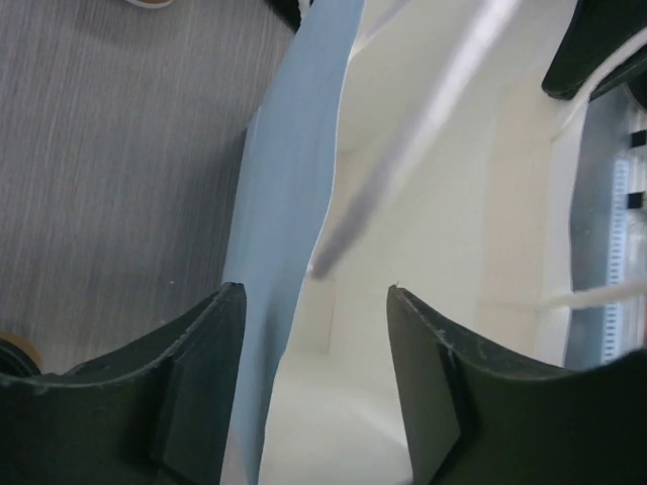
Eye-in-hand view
Report the depth value at the spot at pixel [403, 337].
[1] 5.7 cm
[2] 11.9 cm
Answer:
[2] 11.9 cm
what's the real distance the spot at pixel [239, 45] to the spot at pixel [38, 115]
[1] 10.8 cm
[2] 18.3 cm
[3] 6.4 cm
Answer:
[2] 18.3 cm
Which is the more faraway one, the spot at pixel [38, 115] or the spot at pixel [239, 45]?
[1] the spot at pixel [239, 45]
[2] the spot at pixel [38, 115]
Answer:
[1] the spot at pixel [239, 45]
Of the spot at pixel [78, 191] and the spot at pixel [557, 413], which lies nearer to the camera?
[1] the spot at pixel [78, 191]
[2] the spot at pixel [557, 413]
Answer:
[2] the spot at pixel [557, 413]
The spot at pixel [451, 380] is how far from the camera?
[1] 4.0 cm
[2] 7.7 cm
[3] 28.8 cm
[4] 14.9 cm
Answer:
[2] 7.7 cm
How far away from the viewer does the spot at pixel [479, 416] sit?
[1] 6.4 cm
[2] 3.6 cm
Answer:
[1] 6.4 cm
Please give distance of the spot at pixel [557, 413] from the spot at pixel [479, 416].
Answer:
1.8 cm
